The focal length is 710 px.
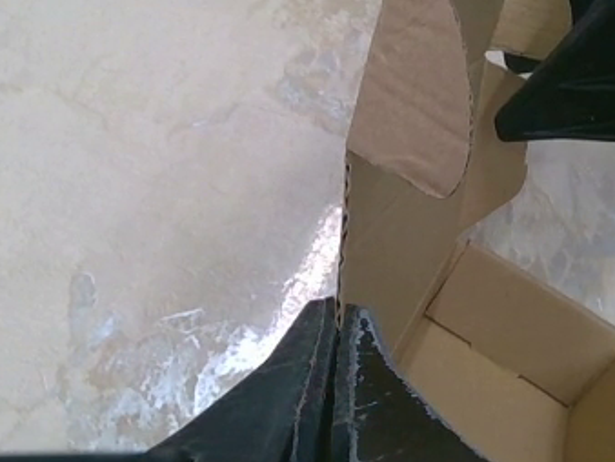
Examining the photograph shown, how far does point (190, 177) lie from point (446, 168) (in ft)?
0.857

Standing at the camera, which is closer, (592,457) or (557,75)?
(557,75)

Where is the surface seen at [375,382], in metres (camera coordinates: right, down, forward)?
(0.010, 0.021, 0.099)

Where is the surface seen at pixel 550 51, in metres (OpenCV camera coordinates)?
(0.105, -0.077, 0.294)

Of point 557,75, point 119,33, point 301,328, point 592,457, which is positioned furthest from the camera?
point 119,33

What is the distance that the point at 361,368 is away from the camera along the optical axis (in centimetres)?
10.5

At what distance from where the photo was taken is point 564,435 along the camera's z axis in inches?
13.46

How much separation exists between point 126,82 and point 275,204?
119mm

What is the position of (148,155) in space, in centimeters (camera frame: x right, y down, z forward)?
(-8.8, -4.3, 40.7)

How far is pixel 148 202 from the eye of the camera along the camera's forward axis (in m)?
0.396

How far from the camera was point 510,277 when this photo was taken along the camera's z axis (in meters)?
0.332

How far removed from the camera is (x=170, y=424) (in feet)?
1.144

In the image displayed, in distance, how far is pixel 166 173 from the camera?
0.403 m

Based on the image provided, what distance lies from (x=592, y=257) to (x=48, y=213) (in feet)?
0.982

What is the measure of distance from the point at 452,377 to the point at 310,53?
0.216 m

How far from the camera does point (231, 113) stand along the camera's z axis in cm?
42.1

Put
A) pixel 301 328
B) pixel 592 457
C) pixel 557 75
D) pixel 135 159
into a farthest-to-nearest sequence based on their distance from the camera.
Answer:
pixel 135 159 → pixel 592 457 → pixel 557 75 → pixel 301 328

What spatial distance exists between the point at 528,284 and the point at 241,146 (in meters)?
0.180

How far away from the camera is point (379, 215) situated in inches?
7.07

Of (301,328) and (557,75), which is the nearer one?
(301,328)

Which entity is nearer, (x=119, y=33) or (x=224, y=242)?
(x=224, y=242)

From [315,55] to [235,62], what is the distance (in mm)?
49

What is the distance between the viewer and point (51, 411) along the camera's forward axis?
1.149 feet
